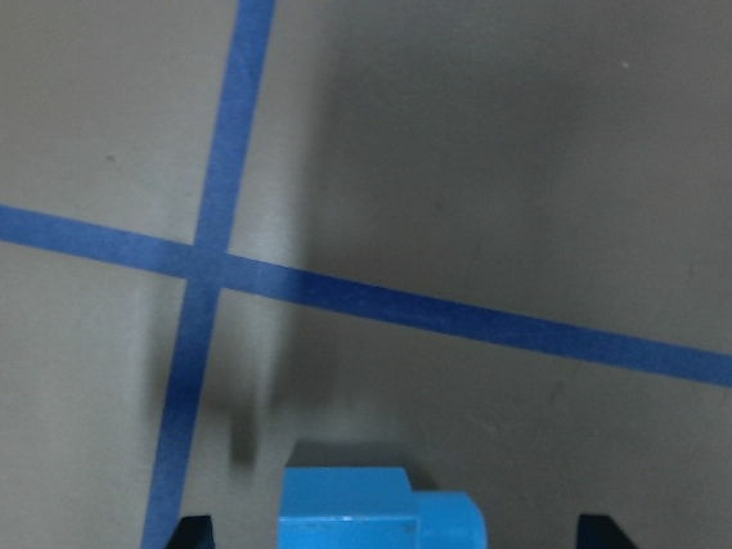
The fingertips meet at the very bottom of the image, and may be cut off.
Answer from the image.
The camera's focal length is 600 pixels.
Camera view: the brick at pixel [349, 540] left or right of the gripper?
left
